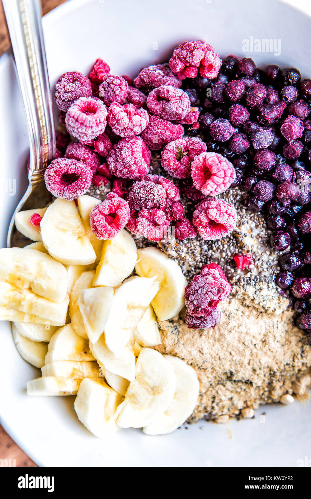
Guess how far the banana slice at 147,390 is from the lens. Use a full sentence. The image puts the banana slice at 147,390 at a depth of 0.20 m.
Depth of the frosted raspberry at 194,60 from the viewer? Use a full sentence. Relative to the camera, the frosted raspberry at 194,60 sits at a depth of 0.20 m.
Given 0.16 m, is point 47,415 nearer the camera than that? Yes or no? no
How far is point 29,391 from where the picture was taken? Tell me briefly. The camera sees point 29,391 at a depth of 0.20 m.
Measure how far the banana slice at 147,390 and the frosted raspberry at 194,60 are from each other. Use a full sentence. In the real scene, the banana slice at 147,390 and the frosted raspberry at 194,60 are separated by 0.14 m, point to point.
